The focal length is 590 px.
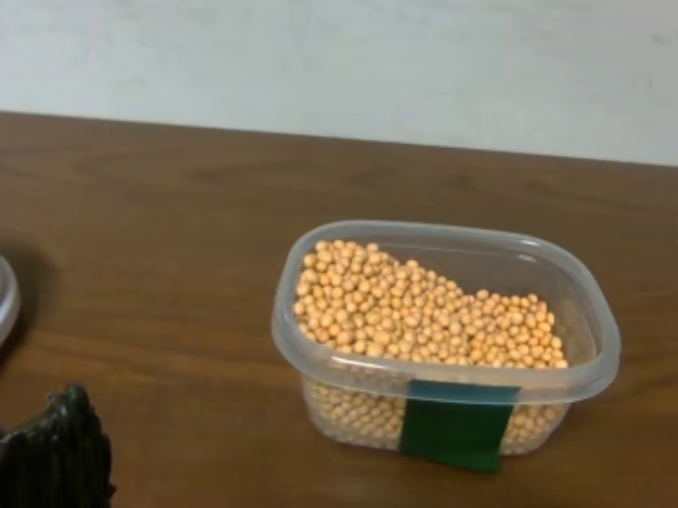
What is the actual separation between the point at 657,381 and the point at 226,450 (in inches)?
9.69

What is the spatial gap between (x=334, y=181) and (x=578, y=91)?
0.27 metres

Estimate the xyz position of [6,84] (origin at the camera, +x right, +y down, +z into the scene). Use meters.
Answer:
(-0.327, -0.168, 0.600)

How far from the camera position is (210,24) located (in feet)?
1.83

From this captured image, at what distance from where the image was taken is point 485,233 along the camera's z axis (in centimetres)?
32.9

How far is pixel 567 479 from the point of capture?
0.28 meters

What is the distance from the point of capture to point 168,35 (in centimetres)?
56.5

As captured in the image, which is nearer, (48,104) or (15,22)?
(15,22)

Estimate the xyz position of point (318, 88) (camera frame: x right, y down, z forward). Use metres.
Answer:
(-0.020, -0.165, 0.587)

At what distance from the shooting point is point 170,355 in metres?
0.34

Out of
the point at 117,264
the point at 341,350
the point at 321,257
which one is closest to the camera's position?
the point at 341,350

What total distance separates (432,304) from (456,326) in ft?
0.05

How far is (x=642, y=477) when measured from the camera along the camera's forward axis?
0.28 m

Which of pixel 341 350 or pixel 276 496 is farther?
pixel 276 496

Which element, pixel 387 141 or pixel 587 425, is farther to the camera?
pixel 387 141

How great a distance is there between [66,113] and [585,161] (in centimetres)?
53.8

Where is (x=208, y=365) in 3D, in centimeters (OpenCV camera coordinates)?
(-7.2, 6.2, 33.8)

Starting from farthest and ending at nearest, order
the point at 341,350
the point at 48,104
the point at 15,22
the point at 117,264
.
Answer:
the point at 48,104 → the point at 15,22 → the point at 117,264 → the point at 341,350

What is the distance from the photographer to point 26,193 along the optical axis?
486 millimetres

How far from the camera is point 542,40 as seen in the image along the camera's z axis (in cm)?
55.0

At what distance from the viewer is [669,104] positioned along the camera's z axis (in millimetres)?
576

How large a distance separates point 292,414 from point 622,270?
0.28 metres

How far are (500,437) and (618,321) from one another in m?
0.16
